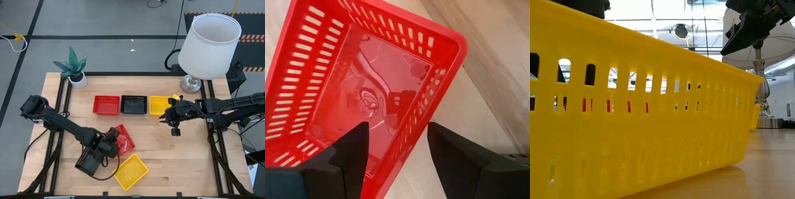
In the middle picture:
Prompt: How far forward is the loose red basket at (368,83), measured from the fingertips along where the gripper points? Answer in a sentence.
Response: Depth-wise, along the approach, the loose red basket at (368,83) lies in front of the fingers by 7.4 cm.

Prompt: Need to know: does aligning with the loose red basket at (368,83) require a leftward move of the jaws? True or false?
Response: true

